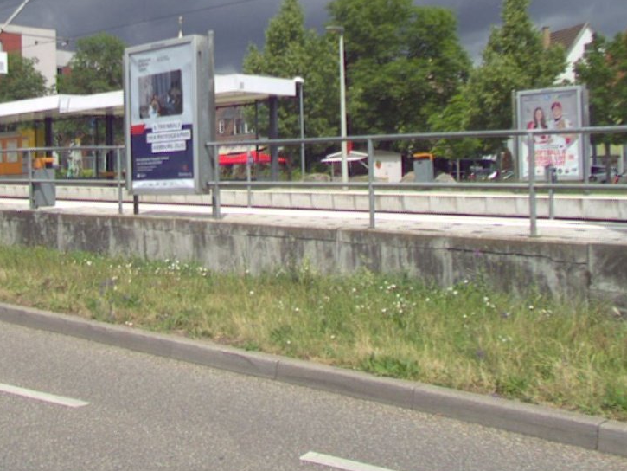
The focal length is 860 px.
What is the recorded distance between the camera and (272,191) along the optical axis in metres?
9.47

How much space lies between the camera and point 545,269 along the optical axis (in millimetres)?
7607

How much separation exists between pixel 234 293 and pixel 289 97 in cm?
1539

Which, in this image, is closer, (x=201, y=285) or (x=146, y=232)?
(x=201, y=285)

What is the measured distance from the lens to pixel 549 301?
297 inches

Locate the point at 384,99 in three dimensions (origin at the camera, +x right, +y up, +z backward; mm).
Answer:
(4358, 8456, -56464)

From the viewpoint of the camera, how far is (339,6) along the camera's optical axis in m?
59.7

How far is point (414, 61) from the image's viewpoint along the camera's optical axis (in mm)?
61324

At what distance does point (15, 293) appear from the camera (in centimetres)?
928

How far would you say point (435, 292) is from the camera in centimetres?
821

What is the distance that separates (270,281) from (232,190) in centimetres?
121

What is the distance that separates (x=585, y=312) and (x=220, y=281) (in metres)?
4.01

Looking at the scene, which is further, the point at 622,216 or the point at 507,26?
the point at 507,26

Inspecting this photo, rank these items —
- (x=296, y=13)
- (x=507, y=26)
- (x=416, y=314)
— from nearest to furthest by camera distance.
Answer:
(x=416, y=314) → (x=507, y=26) → (x=296, y=13)

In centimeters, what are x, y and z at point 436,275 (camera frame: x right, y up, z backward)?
(106, -34, -821)

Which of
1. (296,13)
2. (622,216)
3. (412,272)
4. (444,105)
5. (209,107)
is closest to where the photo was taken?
(412,272)

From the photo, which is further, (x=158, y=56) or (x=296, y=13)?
(x=296, y=13)

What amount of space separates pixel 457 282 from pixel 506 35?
2154 cm

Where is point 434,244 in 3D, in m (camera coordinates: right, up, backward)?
(1.04, -0.07, -8.18)

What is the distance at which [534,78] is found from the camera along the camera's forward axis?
28153mm

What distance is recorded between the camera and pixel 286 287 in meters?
9.02

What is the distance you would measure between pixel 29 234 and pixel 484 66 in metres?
20.2

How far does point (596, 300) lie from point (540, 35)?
22693 millimetres
